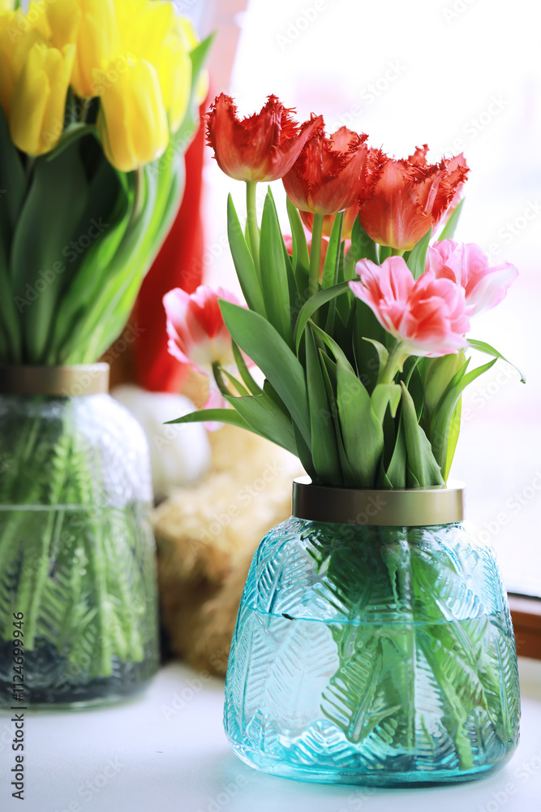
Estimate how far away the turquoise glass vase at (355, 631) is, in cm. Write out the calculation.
Edge pixels: (370, 490), (370, 785)
True size: about 16.0 cm
Size in pixels = 785 - 490 = 295 px
Focal length: about 2080 px
Depth = focal length * true size / size in pixels = 2080 * 16.0 / 295 = 112.8 cm
